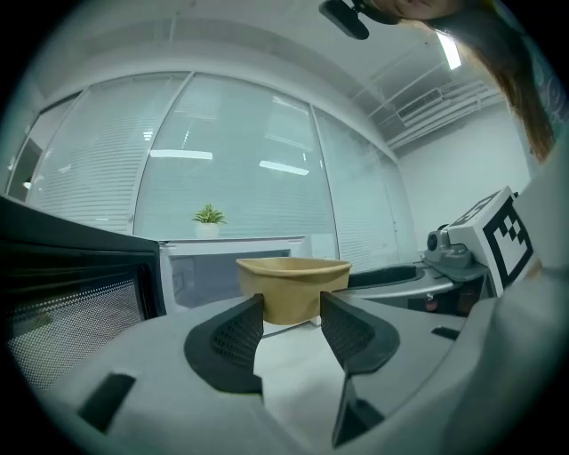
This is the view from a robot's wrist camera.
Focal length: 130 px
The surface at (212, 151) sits 0.57 m from the camera.
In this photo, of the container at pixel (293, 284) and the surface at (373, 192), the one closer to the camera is the container at pixel (293, 284).
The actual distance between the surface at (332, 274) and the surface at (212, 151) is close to 0.75 m.
